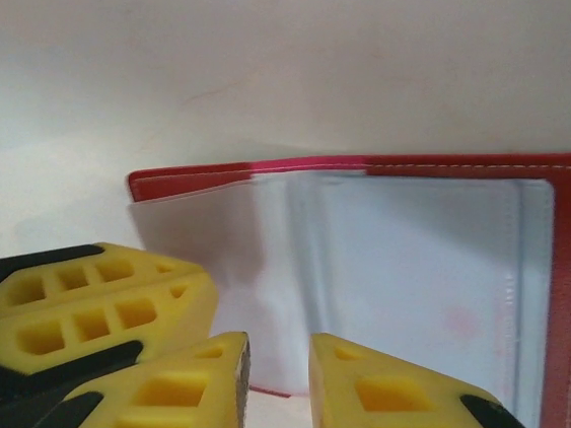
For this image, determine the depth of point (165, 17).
149 millimeters
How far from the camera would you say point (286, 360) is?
177 millimeters
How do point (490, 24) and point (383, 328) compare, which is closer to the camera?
point (490, 24)
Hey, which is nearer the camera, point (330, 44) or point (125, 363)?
point (125, 363)
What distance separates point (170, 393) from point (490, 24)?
108 millimeters
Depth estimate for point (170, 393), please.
73 millimeters
